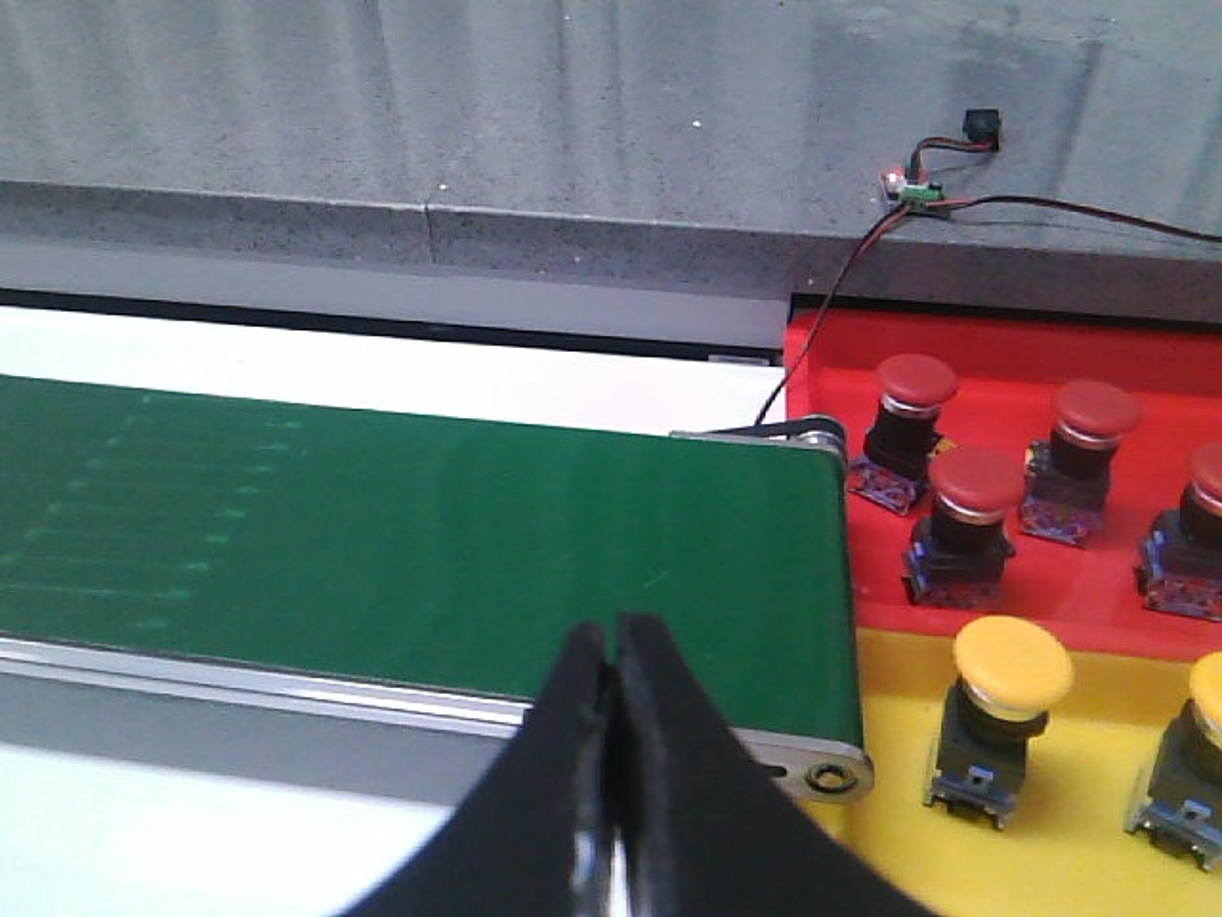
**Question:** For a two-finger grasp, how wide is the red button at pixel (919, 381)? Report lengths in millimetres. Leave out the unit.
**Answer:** 36

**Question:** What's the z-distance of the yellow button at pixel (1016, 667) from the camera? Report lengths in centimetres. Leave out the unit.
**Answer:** 31.2

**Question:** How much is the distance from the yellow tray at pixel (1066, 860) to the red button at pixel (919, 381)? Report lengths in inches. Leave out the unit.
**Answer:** 8.2

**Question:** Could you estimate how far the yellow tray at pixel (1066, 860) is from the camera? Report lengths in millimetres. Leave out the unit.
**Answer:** 340

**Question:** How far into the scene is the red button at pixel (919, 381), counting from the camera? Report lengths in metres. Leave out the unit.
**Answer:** 0.444

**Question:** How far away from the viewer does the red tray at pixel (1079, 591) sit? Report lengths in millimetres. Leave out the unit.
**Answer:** 440

